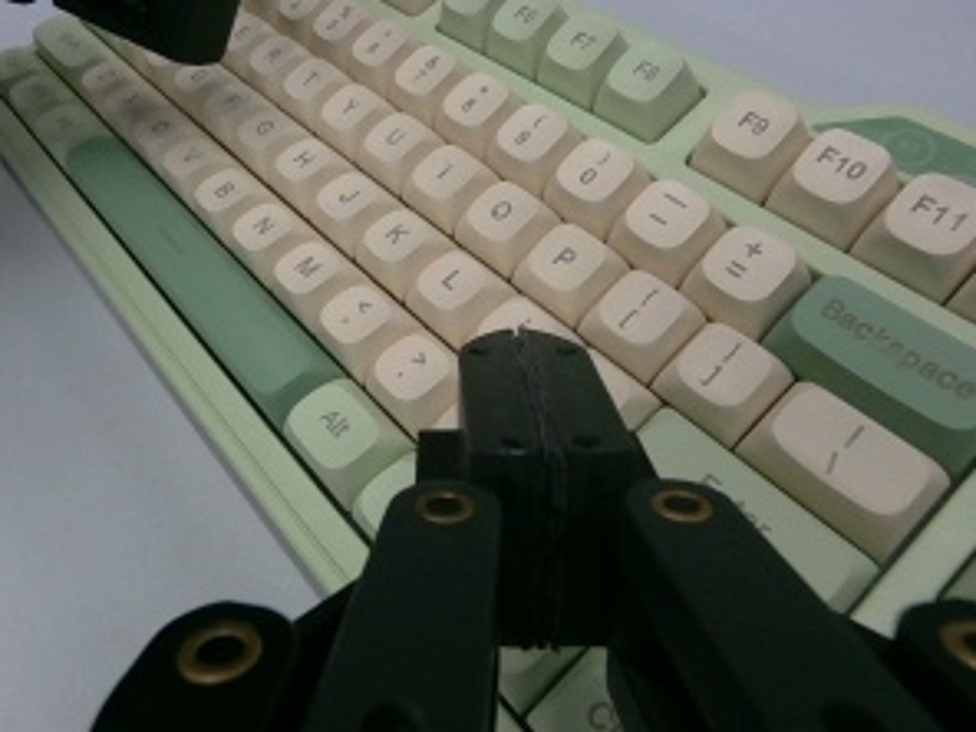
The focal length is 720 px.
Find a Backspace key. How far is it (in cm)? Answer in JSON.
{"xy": [891, 357], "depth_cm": 11.7}
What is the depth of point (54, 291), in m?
0.214
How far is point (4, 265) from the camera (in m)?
0.225
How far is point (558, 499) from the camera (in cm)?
7.0
